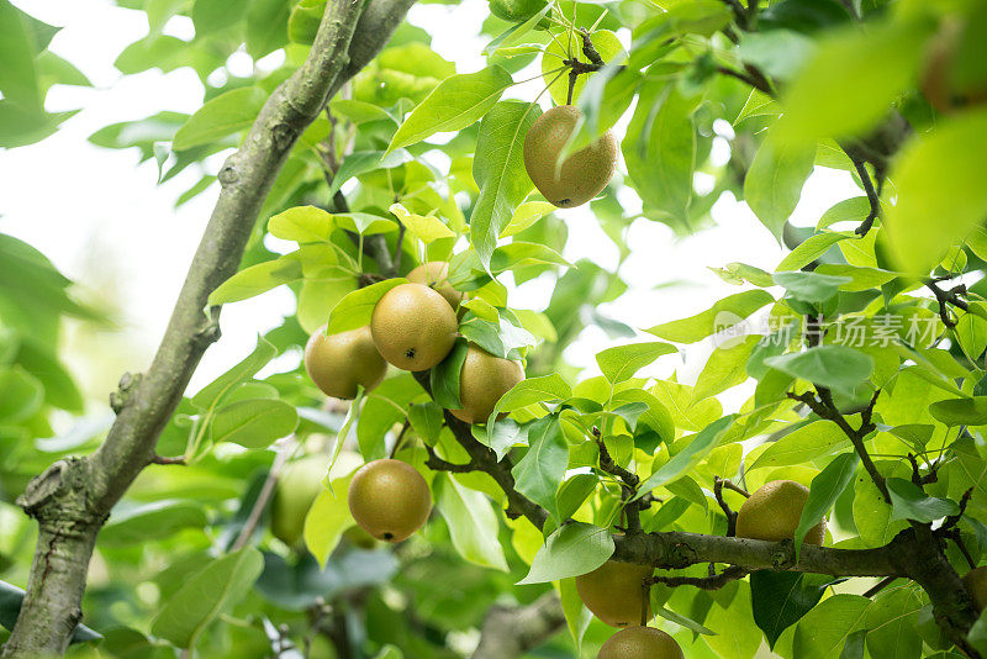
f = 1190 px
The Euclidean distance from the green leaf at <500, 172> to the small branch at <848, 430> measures 13 inches.
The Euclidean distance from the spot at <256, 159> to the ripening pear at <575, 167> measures 12 inches.
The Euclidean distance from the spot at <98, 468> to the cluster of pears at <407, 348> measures 13 inches.
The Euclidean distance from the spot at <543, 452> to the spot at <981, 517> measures 13 inches.
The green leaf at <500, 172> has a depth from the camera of 36 inches.
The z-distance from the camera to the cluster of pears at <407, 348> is 37 inches.
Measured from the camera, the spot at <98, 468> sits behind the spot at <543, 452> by 9 inches.
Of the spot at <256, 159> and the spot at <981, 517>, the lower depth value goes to the spot at <981, 517>.
